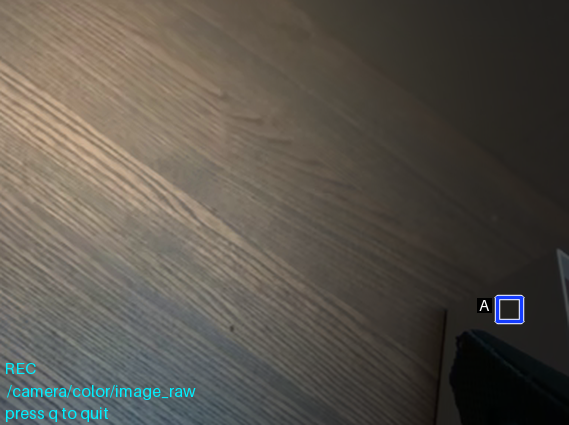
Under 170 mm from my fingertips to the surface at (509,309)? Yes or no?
no
